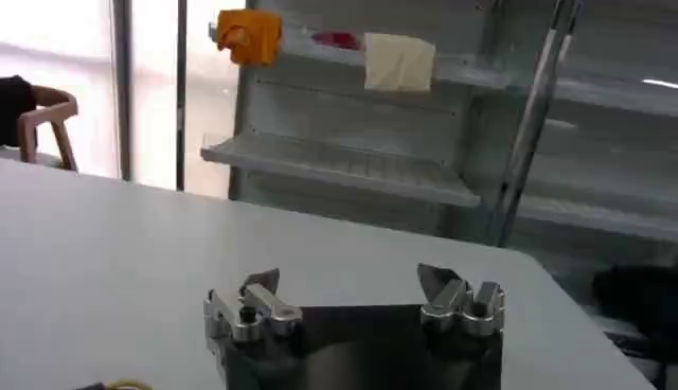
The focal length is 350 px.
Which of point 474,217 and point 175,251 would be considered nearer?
point 175,251

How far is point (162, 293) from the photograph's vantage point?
0.337m

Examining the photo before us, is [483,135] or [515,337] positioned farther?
[483,135]

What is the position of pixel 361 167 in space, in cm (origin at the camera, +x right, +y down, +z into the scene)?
(6.5, -11.7, 121.6)

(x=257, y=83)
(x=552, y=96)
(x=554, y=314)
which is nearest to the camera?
(x=554, y=314)

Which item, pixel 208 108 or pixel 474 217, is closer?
pixel 474 217

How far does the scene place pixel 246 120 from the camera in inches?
58.04

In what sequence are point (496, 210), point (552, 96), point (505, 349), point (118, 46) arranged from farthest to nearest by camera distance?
point (118, 46) → point (496, 210) → point (552, 96) → point (505, 349)

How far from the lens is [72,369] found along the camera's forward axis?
246 mm

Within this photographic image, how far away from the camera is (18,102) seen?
156.5cm

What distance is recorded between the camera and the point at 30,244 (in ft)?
1.246

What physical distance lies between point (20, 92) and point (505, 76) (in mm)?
2010

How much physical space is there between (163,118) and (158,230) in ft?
5.017

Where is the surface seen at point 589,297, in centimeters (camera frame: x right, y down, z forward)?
(98.4, 38.0, 138.6)

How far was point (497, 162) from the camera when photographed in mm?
1165

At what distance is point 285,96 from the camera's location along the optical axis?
4.700ft

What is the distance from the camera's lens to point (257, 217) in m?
0.542

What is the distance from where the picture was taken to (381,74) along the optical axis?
101.8 cm

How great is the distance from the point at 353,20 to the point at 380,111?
0.359 meters

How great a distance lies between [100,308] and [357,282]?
0.254 m

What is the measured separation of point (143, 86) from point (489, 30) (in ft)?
5.221

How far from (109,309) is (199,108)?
5.179ft

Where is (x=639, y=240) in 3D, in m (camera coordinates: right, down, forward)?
(1.204, 0.155, 1.409)
